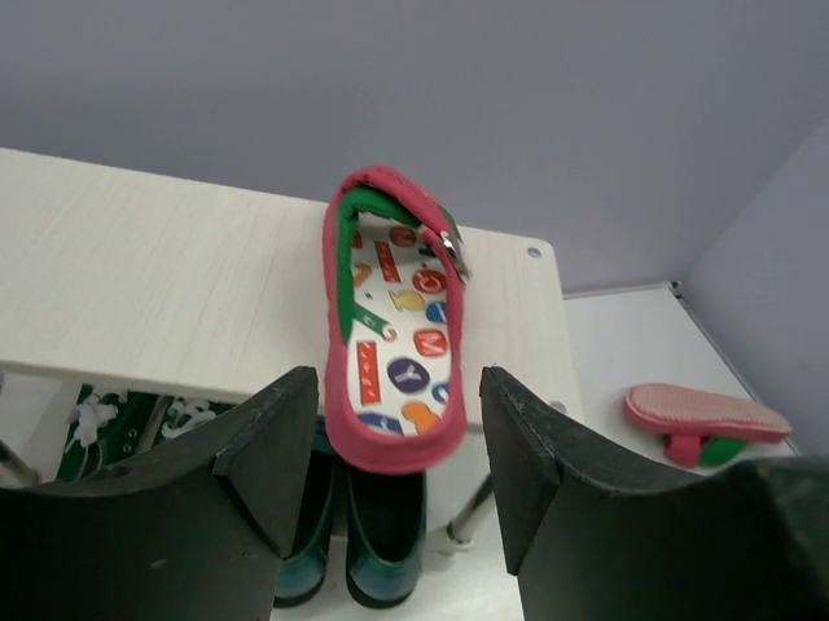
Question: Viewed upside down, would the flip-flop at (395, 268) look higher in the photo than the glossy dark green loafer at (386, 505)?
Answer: no

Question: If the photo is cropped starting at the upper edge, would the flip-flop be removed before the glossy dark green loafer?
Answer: yes

